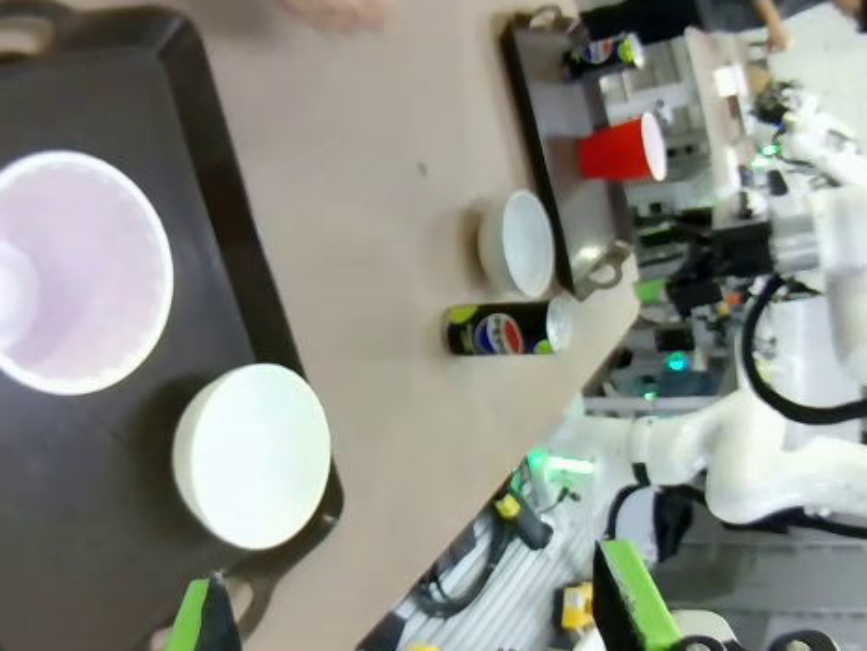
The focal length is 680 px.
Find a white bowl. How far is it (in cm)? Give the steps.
Position in the image: (254, 435)
Edge pixels: (252, 366), (252, 549)
Size in the image = 549 - 366 = 183 px
Real size ≈ 11.0 cm
Distance = focal length × real size / size in the image = 680 × 11.0 / 183 = 40.9 cm
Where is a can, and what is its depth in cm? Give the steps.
Position in the image: (522, 327)
Edge pixels: (446, 335), (571, 323)
Size in the image = √((571 - 446)² + (335 - 323)²) = 126 px
Real size ≈ 11.9 cm
Distance = focal length × real size / size in the image = 680 × 11.9 / 126 = 64.2 cm
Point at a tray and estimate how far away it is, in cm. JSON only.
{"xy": [45, 519], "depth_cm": 33.4}
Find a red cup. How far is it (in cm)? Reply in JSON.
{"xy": [627, 150], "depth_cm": 88.4}
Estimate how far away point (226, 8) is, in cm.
46.0
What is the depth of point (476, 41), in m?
0.751
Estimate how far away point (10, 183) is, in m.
0.237
